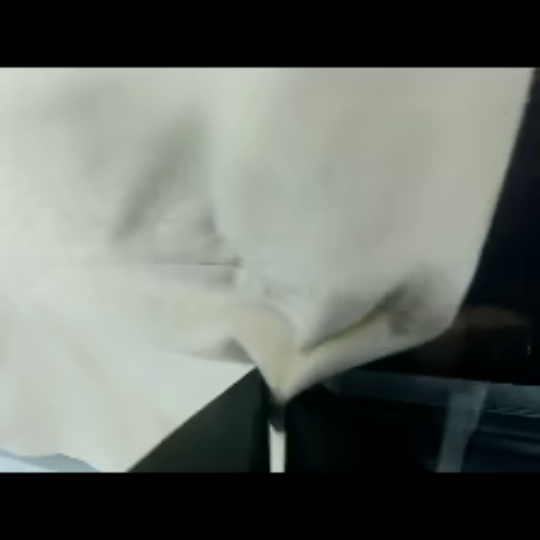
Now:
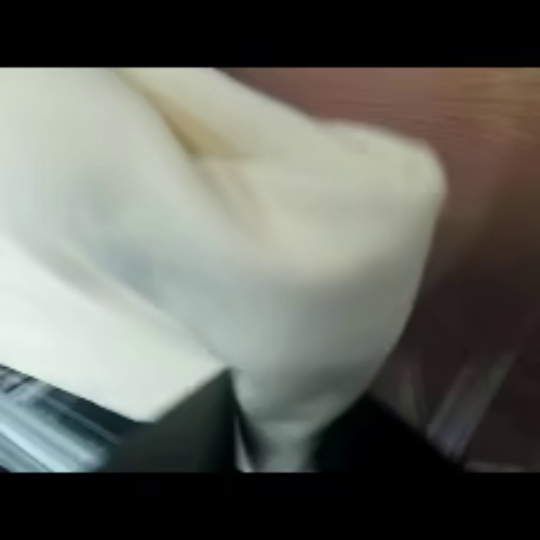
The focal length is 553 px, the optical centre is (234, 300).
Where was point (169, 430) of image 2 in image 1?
on the gripper
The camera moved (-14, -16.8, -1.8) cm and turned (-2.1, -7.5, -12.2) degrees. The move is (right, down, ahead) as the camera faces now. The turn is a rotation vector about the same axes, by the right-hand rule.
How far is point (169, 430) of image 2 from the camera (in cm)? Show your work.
Same point in image 1: it moves with the camera, so can't triangulate
Depth by eye ≈ 11.6 cm
